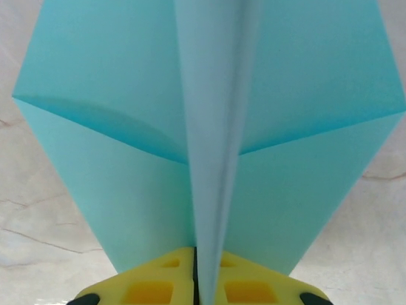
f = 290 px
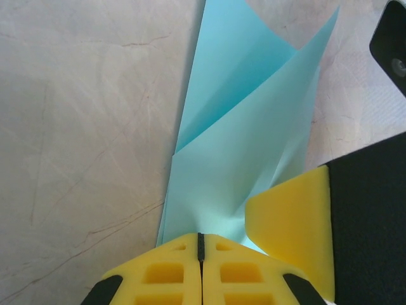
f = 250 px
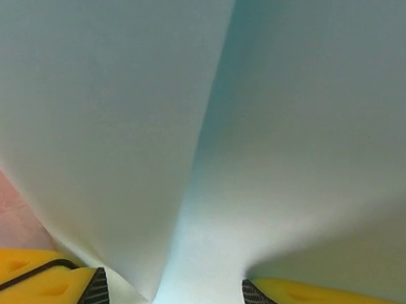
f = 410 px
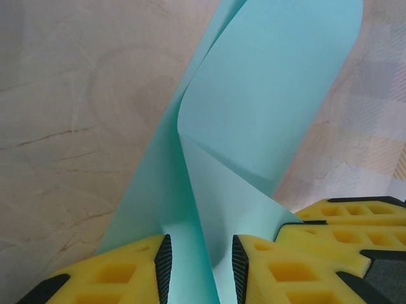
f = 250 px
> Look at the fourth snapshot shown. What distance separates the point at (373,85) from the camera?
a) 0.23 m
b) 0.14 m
a
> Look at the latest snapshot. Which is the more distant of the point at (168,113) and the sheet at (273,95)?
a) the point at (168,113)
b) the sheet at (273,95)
b
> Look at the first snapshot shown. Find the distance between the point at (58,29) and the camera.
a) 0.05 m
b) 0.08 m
b
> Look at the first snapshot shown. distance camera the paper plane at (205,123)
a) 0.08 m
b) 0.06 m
a
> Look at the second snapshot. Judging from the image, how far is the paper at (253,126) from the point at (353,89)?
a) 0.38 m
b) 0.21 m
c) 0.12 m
c
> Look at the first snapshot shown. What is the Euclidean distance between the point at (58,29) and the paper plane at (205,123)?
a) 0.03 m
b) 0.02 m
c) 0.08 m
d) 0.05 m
d
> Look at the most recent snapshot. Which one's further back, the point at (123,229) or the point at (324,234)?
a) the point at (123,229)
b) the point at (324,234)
b
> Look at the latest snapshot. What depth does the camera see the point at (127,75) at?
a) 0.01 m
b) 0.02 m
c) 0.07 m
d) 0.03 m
c
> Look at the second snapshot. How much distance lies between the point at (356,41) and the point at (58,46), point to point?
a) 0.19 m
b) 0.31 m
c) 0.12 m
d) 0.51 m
a
